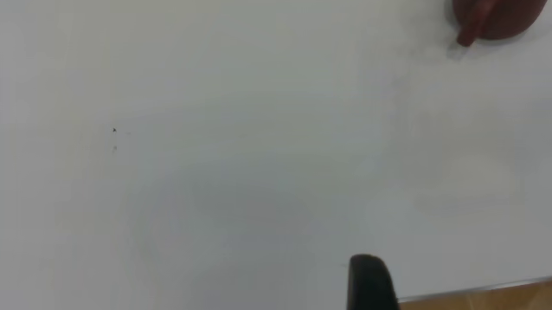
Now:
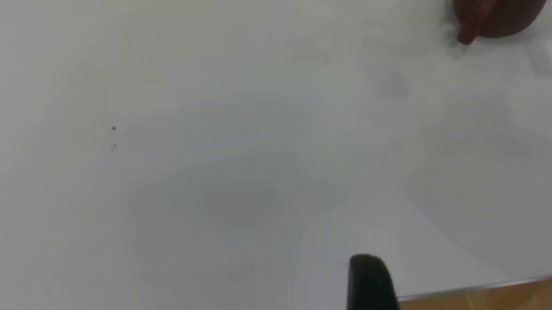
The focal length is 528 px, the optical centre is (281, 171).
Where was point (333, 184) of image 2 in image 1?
[333, 185]
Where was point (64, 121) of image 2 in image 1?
[65, 123]
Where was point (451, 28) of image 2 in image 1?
[450, 30]
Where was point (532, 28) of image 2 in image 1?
[532, 30]
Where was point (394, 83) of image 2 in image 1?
[394, 85]
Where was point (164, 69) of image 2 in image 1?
[165, 71]
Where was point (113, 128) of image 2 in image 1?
[113, 131]
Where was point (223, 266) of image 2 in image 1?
[224, 267]
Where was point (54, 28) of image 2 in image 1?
[55, 30]
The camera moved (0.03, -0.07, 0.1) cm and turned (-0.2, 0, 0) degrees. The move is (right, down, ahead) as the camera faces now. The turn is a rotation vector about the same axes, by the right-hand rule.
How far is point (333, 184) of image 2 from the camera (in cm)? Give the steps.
In image 1: (333, 185)
Lens distortion: small
Corrected for the turn = (333, 185) rotated by (0.2, 0, 0) degrees = (333, 183)
Parallax in y = 183 − 184 = -1 px, too small to triangulate
Depth ≈ 51.4 cm
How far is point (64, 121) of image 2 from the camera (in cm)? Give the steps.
In image 1: (65, 123)
Lens distortion: small
Corrected for the turn = (65, 123) rotated by (0.2, 0, 0) degrees = (65, 121)
Parallax in x = 65 − 64 = 1 px, too small to triangulate
Depth ≈ 54.1 cm
